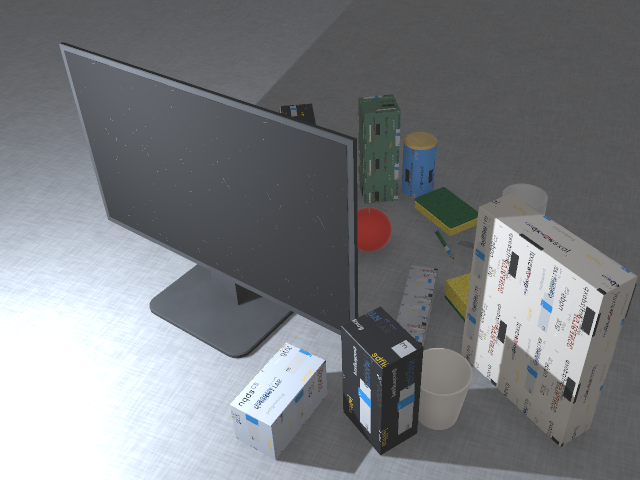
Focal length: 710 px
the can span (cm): 13
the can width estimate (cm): 6
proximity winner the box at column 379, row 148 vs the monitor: monitor
